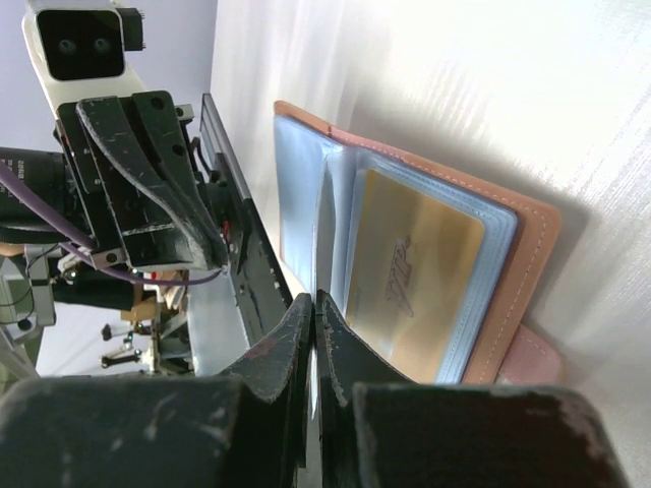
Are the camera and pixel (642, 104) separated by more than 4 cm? yes
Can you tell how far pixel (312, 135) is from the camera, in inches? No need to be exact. about 8 in
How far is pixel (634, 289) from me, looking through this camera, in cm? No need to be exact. about 10 cm
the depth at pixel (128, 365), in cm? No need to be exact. about 297 cm
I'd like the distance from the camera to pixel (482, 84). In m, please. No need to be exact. about 0.15 m
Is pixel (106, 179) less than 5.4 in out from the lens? no
